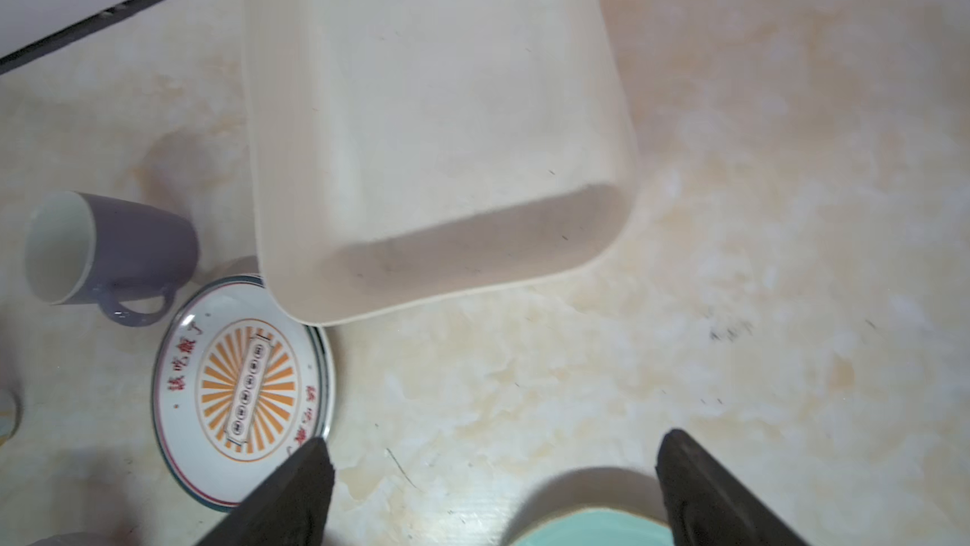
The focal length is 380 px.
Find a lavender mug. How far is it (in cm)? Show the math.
Pixel: (107, 250)
Endpoints: (96, 303), (125, 201)
Size in pixels = sqrt((125 - 96)**2 + (303 - 201)**2) = 106 px
Actual size ~ 8.4 cm
Depth = focal length * actual size / size in pixels = 380 * 8.4 / 106 = 30.1 cm
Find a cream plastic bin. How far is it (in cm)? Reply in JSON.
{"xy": [440, 131], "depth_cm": 32.1}
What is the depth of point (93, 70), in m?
0.45
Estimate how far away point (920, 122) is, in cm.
23.7
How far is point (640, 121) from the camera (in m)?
0.28
